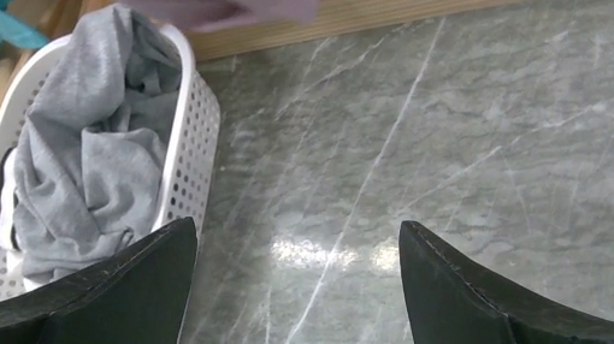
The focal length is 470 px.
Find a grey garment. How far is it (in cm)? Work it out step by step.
Location: (98, 128)
Edges: (21, 132), (163, 159)
Span in the image = sqrt((163 - 21)^2 + (159 - 132)^2) = 145 px
Physical span ≈ 11.5 cm
Depth = focal length * physical span / span in the image = 470 * 11.5 / 145 = 37.3 cm
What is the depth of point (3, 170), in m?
0.46
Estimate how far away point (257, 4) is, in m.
0.34
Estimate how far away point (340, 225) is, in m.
0.39
